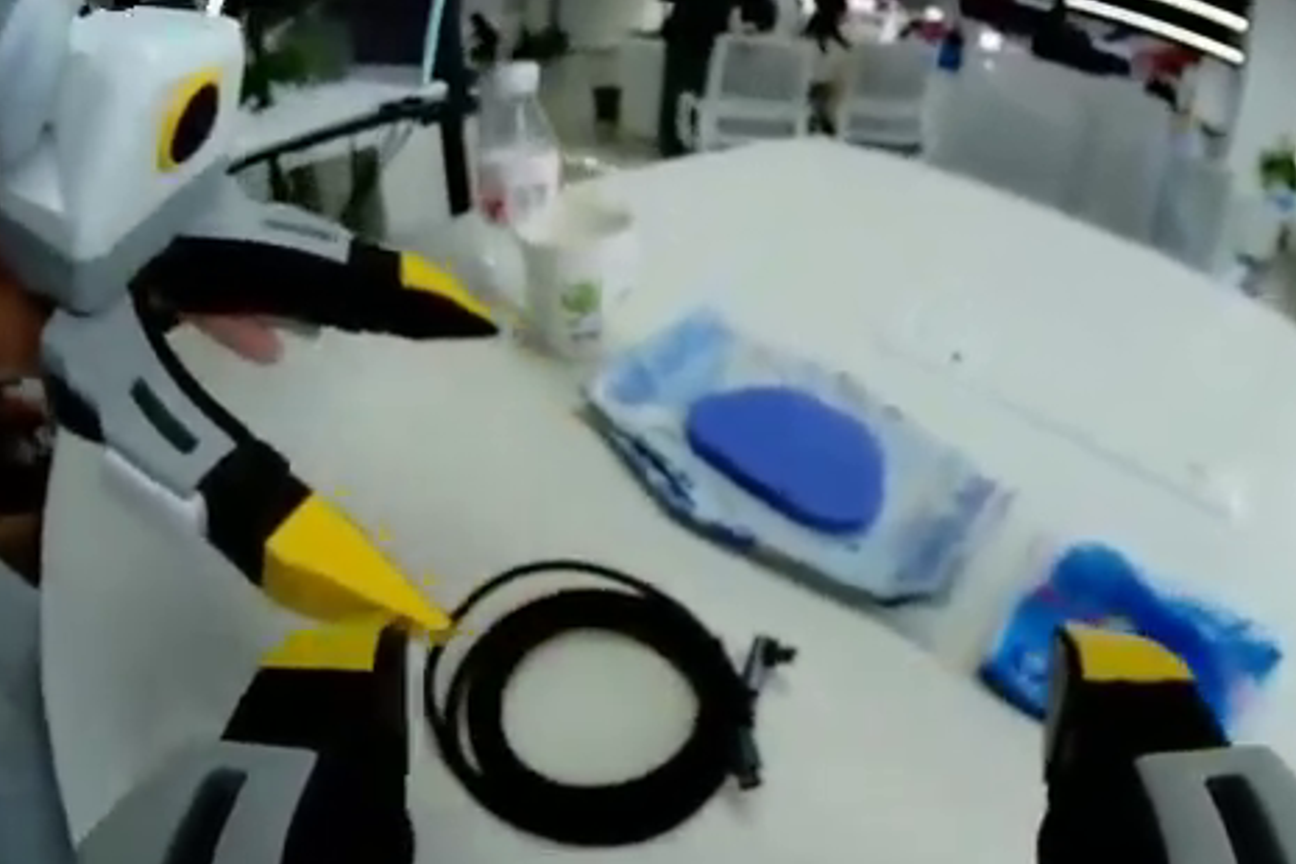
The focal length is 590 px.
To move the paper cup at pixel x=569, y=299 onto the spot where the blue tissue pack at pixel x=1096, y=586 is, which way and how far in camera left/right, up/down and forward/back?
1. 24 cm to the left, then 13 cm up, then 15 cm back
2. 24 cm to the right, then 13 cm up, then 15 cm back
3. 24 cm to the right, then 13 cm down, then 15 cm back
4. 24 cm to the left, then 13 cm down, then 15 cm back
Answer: 3. 24 cm to the right, then 13 cm down, then 15 cm back
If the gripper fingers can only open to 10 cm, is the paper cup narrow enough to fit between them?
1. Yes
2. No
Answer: 1. Yes
